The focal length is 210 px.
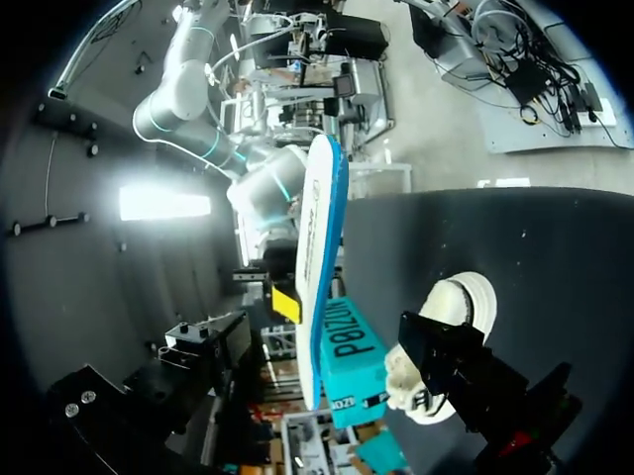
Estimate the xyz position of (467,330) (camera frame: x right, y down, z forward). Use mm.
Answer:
(61, 37, 68)

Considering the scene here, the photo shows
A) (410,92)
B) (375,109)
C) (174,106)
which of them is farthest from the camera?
(375,109)

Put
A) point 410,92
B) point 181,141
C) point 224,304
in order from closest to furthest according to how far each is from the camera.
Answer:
point 181,141 < point 410,92 < point 224,304

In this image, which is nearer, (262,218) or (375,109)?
(262,218)

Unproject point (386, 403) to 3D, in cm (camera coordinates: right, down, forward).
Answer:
(18.7, 47.0, 46.5)

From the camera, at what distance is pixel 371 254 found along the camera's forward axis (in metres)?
0.528

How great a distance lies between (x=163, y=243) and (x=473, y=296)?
3802 mm

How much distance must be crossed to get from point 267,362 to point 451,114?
4949mm

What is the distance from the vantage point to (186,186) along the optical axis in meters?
3.454

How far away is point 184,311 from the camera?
124.22 inches

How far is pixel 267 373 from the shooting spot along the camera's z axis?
368.8cm

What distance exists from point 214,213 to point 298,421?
4.981m

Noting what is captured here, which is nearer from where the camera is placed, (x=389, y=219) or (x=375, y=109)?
(x=389, y=219)

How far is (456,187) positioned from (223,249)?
547.7 centimetres

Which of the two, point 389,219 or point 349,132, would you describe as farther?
point 349,132

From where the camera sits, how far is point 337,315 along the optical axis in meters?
0.675

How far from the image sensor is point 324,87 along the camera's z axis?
163.3 centimetres

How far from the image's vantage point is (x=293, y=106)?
2.961 m

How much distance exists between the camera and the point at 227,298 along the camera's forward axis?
17.217 ft

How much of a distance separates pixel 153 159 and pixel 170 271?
1900 millimetres

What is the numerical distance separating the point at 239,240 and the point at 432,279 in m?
5.555

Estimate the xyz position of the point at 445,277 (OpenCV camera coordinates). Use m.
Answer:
(0.169, 0.046, 0.253)

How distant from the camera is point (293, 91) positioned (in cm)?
159.7
